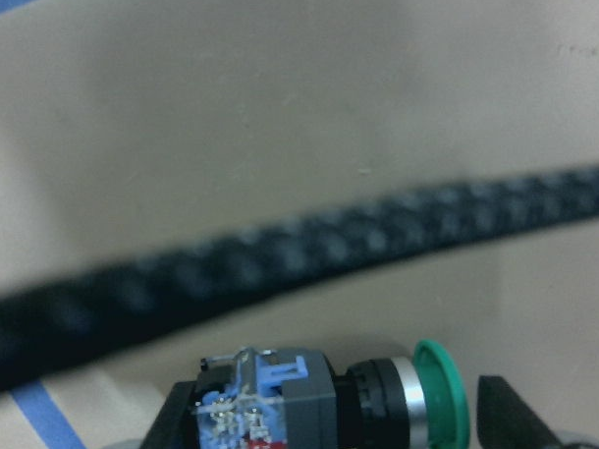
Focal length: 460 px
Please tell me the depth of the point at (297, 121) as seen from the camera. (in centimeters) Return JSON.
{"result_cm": 13.6}
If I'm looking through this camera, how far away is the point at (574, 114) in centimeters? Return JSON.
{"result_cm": 15.2}
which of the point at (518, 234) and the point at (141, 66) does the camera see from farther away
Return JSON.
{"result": "point at (518, 234)"}
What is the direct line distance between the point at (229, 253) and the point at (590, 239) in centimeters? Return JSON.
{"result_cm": 12.9}
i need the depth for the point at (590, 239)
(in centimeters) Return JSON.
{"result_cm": 16.4}
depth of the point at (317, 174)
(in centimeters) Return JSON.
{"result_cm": 14.1}
